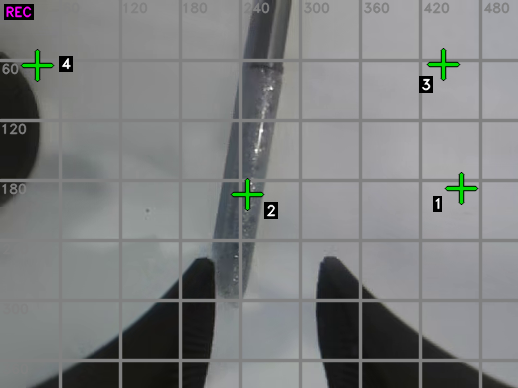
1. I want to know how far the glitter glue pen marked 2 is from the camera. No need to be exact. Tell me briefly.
The camera is 17 cm from the glitter glue pen marked 2.
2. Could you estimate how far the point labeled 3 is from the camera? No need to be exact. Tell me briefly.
About 17 cm from the camera.
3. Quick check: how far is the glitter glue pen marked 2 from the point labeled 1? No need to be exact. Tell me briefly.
About 9 cm, straight-line.
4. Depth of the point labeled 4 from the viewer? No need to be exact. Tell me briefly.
Roughly 17 cm.
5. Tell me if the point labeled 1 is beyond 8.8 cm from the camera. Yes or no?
yes
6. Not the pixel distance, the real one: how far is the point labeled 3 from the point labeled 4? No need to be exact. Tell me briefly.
That's roughly 17 cm.
